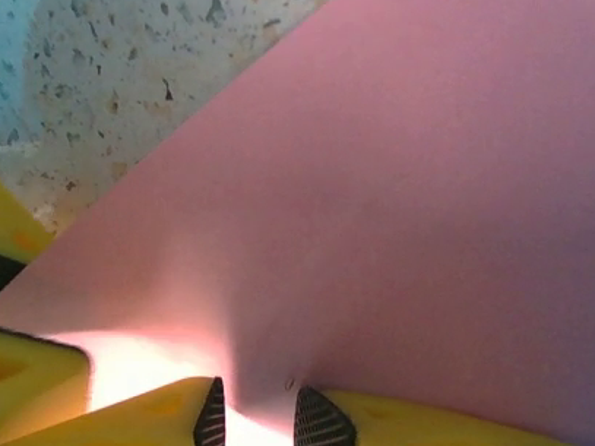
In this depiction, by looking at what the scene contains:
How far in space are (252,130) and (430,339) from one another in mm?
36

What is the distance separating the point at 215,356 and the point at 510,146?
0.058 metres

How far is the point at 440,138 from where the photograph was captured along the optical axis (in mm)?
66

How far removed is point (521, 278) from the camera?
6.7cm

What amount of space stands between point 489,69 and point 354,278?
0.105 feet

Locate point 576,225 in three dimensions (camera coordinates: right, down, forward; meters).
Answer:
(0.030, 0.000, 0.062)

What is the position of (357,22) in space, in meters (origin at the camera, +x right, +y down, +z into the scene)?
(0.007, -0.024, 0.066)

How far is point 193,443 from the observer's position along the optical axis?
6.9 centimetres

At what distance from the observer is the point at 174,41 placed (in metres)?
0.081

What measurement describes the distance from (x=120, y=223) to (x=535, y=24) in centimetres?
7.1

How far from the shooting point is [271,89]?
0.075 m

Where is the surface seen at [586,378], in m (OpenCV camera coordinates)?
(0.033, 0.017, 0.067)

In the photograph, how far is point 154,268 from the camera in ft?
0.316

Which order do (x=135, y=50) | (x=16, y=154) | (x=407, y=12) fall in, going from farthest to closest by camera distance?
(x=16, y=154)
(x=135, y=50)
(x=407, y=12)

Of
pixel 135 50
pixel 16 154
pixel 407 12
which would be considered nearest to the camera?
pixel 407 12

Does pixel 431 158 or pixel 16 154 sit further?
pixel 16 154

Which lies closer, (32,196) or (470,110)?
(470,110)

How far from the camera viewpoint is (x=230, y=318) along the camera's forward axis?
0.092 meters

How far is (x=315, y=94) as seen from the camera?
0.235 ft

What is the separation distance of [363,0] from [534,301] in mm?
40

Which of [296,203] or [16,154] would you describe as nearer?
[296,203]

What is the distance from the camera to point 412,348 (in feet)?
0.254

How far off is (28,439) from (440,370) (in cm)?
5.2
